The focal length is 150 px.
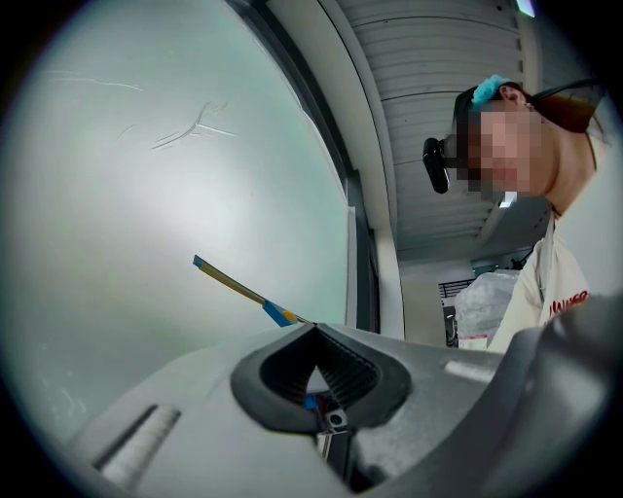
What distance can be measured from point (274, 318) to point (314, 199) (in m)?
0.415

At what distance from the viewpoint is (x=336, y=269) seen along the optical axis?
2.076 feet

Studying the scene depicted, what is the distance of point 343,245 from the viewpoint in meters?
0.783

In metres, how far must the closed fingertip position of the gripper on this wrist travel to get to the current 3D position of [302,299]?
0.264

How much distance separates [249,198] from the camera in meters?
0.248

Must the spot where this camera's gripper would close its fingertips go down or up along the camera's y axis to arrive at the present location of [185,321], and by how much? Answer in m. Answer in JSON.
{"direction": "down", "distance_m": 0.027}

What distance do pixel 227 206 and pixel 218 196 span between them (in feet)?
0.067

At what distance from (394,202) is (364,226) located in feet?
3.509

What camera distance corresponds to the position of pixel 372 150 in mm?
1110

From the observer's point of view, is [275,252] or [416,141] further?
[416,141]

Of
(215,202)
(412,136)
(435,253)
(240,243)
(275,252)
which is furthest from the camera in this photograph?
(435,253)

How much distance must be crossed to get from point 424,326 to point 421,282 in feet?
1.542

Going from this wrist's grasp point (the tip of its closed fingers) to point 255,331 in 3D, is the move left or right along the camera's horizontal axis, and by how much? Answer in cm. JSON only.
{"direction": "left", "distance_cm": 10.2}

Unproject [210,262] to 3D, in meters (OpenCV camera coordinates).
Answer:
(-0.134, 0.015, 0.169)

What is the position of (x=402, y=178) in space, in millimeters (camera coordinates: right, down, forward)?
(1097, -889, 1531)

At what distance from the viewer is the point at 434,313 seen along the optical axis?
1.163 meters

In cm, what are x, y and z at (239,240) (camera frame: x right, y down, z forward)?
(-11.8, -1.6, 22.2)

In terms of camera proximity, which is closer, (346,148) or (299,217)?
(299,217)

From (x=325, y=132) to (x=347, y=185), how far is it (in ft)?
1.580

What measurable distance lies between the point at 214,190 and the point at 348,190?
1.174 m

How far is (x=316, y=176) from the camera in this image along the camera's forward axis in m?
0.572

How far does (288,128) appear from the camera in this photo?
0.406 m

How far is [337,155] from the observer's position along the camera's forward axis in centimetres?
115.3

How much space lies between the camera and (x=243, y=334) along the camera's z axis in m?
0.193

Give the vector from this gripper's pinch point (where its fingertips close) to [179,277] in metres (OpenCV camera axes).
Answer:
(-0.158, -0.023, 0.019)

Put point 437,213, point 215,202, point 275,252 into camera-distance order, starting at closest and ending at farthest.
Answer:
point 215,202 → point 275,252 → point 437,213

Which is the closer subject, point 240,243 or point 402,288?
point 240,243
